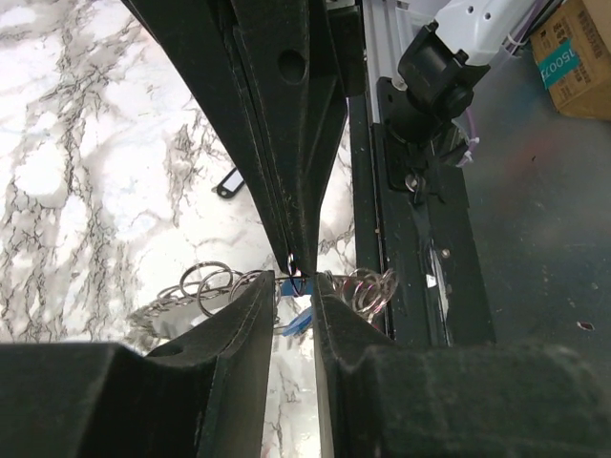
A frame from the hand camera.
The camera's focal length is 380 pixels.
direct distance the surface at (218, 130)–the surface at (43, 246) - 31.1 centimeters
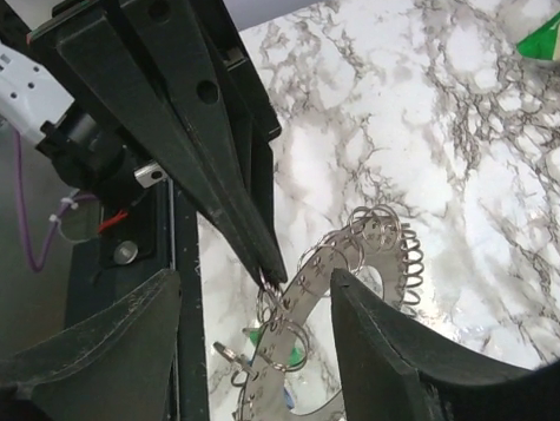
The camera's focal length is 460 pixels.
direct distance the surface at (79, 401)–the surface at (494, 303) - 38.1 centimeters
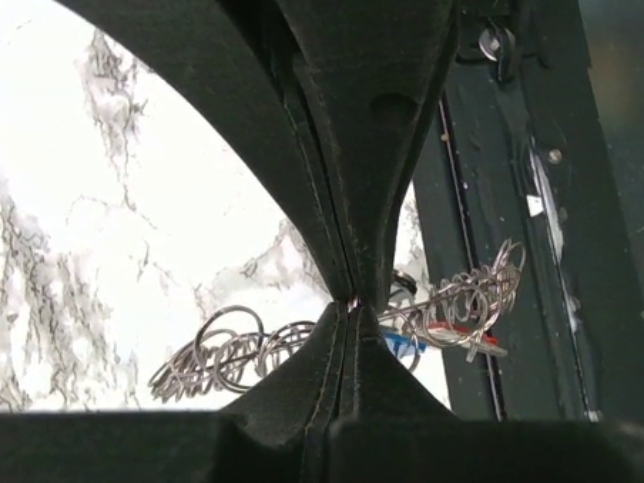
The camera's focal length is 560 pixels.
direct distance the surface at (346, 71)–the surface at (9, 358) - 36.5 centimeters
